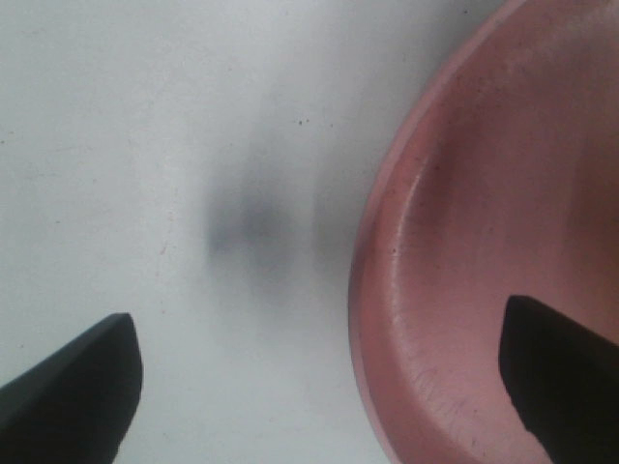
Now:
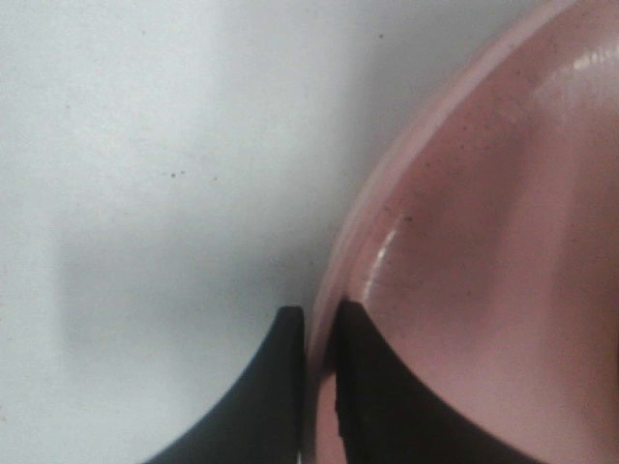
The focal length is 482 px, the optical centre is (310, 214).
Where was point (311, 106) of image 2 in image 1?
[408, 69]
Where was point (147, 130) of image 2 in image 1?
[284, 88]
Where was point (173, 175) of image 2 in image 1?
[300, 123]
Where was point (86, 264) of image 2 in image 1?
[233, 190]
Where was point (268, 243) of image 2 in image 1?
[369, 178]
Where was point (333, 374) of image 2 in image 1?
on the gripper
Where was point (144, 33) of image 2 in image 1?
[287, 14]
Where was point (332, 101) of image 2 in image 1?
[424, 65]
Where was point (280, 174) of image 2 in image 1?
[380, 123]
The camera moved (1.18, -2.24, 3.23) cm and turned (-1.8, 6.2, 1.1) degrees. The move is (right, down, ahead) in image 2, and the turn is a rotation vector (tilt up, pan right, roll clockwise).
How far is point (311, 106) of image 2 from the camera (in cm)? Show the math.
In image 1: (408, 69)
Lens distortion: small
Corrected for the turn = (408, 69) rotated by (1.8, -6.2, -1.1) degrees = (352, 53)
Parallax in y = 53 − 106 = -53 px
Pixels from centre = 53 − 214 = -161 px
Depth = (focal length × move down − pixels from centre × move ahead) ÷ parallax = (482 × (-2.24) − (-161) × 3.23) ÷ (-53) = (-1079.68 − (-520.03)) ÷ (-53) = -559.65 ÷ (-53) = 10.6 cm
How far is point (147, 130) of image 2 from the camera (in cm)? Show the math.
In image 1: (284, 88)
Lens distortion: small
Corrected for the turn = (284, 88) rotated by (1.8, -6.2, -1.1) degrees = (228, 71)
Parallax in x = 228 − 147 = 81 px
Pixels from centre = 228 − 310 = -82 px
Depth = (focal length × move right − pixels from centre × move ahead) ÷ parallax = (482 × 1.18 − (-82) × 3.23) ÷ 81 = (568.76 − (-264.86)) ÷ 81 = 833.62 ÷ 81 = 10.3 cm
